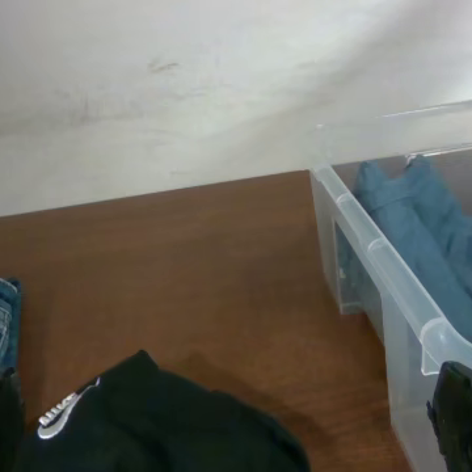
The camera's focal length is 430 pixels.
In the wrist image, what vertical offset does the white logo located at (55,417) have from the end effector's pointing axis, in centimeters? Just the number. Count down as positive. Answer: +12.1
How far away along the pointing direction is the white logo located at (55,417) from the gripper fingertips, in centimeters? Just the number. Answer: 9.6
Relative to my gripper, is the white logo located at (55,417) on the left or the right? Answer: left
